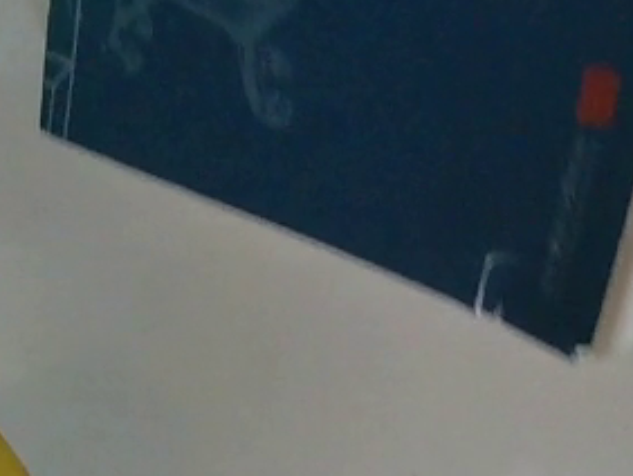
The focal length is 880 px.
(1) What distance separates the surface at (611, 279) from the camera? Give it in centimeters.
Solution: 11.0 cm.
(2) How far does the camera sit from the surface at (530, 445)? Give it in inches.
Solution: 5.6 in.
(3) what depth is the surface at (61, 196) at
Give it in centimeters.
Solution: 20.4 cm.
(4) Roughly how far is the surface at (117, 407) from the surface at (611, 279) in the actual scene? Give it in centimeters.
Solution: 12.8 cm.
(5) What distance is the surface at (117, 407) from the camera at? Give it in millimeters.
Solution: 202 mm.
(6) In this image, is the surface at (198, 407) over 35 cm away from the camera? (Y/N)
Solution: N.
